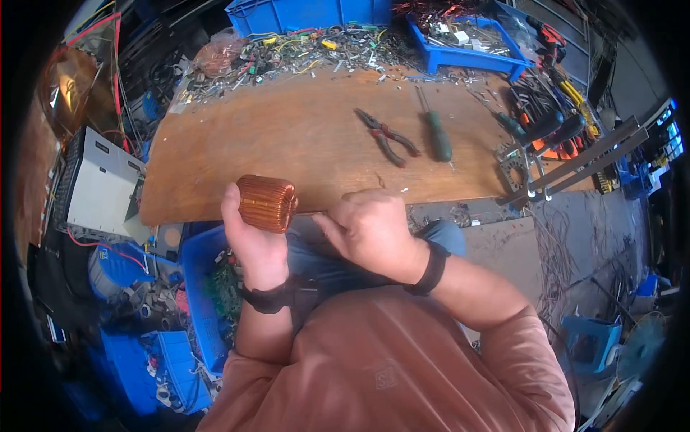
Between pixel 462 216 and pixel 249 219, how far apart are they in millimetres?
1083

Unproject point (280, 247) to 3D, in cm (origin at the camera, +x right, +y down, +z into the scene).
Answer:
(-8.6, 4.4, 25.6)

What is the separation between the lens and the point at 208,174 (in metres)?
0.426

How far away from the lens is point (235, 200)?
0.212 meters

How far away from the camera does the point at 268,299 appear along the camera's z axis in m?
0.245

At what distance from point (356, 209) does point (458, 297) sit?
0.163 m

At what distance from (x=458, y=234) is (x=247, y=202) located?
1.853 feet

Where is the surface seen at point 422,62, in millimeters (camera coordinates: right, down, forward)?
(176, -370, 444)

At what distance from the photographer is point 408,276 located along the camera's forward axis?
23.3 centimetres

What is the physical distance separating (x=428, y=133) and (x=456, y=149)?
6.3 centimetres

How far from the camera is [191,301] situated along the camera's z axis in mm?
700

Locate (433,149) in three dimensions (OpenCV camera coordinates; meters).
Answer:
(0.155, -0.116, 0.391)

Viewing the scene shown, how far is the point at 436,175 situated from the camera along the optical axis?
0.384m

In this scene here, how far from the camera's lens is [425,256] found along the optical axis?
0.239 meters

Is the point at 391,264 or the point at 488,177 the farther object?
the point at 488,177

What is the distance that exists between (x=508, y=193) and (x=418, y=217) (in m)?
0.751

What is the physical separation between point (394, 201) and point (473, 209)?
40.32 inches

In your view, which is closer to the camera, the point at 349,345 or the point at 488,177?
the point at 349,345

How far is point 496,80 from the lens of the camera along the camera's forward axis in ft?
1.405

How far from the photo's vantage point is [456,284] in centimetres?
23.0
